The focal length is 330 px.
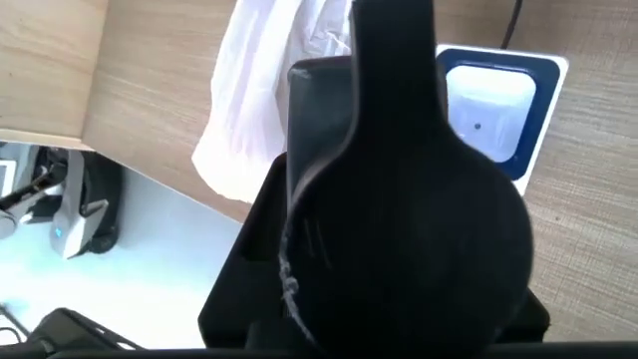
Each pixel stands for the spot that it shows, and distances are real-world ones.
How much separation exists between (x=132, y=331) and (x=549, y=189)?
193.8 cm

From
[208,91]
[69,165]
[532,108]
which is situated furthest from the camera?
[69,165]

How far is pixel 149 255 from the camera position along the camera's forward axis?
5.352 ft

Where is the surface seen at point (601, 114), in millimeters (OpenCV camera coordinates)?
(239, -53, 269)

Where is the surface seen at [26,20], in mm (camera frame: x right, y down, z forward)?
(-440, -237, 485)

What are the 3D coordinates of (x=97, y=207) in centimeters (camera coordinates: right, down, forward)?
(-109.2, 15.1, 158.8)

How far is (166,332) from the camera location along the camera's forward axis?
5.017ft

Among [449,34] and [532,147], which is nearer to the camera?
[532,147]

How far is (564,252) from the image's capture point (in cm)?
27.2

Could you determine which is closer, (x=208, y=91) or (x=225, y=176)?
(x=225, y=176)

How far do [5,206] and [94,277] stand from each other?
1.898ft

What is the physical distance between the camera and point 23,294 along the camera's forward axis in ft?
7.065

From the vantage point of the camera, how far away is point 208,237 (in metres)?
1.472

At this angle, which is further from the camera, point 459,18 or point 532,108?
point 459,18

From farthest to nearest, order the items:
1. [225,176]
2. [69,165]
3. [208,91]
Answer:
[69,165] > [208,91] > [225,176]

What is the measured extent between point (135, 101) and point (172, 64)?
0.321ft

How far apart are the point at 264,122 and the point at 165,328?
1547 mm

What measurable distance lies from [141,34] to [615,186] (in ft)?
2.156

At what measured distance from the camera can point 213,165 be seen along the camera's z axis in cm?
32.7

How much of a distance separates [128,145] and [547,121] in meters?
0.568

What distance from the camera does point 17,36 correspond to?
482 millimetres

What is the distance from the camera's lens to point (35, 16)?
492 mm

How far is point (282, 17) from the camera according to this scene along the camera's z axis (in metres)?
0.383
